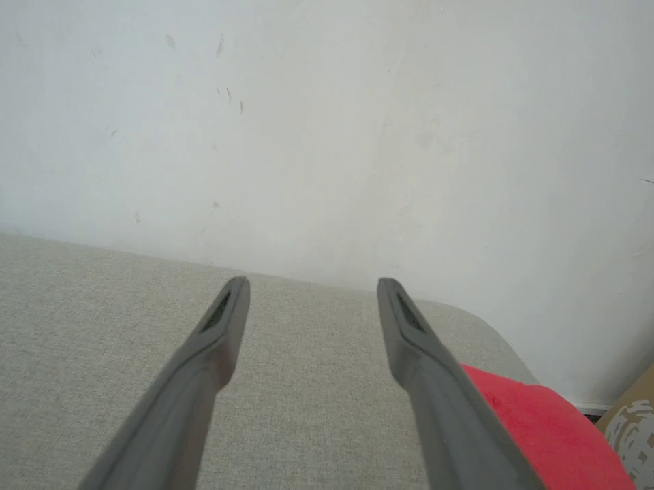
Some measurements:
What depth would a depth sensor at the camera report for the spot at pixel 196,96? Approximately 45.4 cm
What's the as-the-crow-flies distance from the spot at pixel 196,96 to the spot at pixel 430,137? Approximately 33.7 cm
Which of these two is further from the camera: the spot at pixel 246,446, the spot at pixel 225,103? The spot at pixel 225,103
what depth is the spot at pixel 541,244 at Approximately 58.0 cm
So how far away from us is the spot at pixel 36,376 in this picture? Approximately 23.1 cm
Determine whether the spot at pixel 430,137 is located at a distance greater than 23 cm from the camera. Yes
From this vantage point, how far off is the spot at pixel 192,311? Approximately 33.9 cm
Estimate the distance that separates the spot at pixel 225,103 and the spot at pixel 541,244. Approximately 55.6 cm
